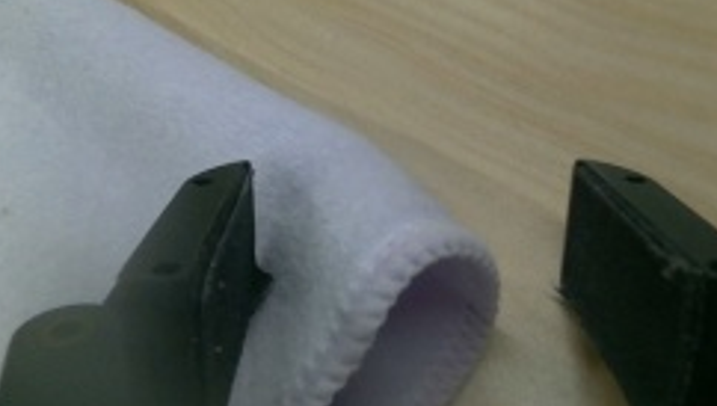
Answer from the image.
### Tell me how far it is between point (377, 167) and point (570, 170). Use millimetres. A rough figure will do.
45

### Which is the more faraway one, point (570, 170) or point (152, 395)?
point (570, 170)

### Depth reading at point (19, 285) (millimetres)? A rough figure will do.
118

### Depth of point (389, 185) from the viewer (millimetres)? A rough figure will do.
93

